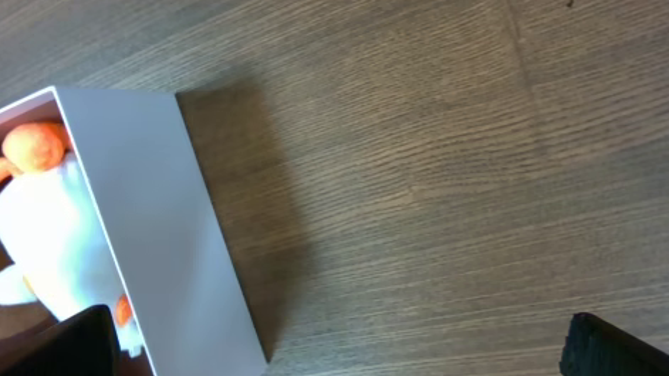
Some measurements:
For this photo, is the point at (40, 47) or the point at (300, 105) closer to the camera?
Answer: The point at (300, 105).
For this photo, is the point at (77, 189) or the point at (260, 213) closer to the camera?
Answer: The point at (77, 189).
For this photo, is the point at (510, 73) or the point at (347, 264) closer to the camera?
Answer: The point at (510, 73).
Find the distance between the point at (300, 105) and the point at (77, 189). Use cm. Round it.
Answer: 13 centimetres.
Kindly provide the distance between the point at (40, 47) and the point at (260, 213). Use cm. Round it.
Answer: 20 centimetres.
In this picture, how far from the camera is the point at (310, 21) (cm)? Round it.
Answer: 27 centimetres.
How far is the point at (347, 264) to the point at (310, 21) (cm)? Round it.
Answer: 15 centimetres.
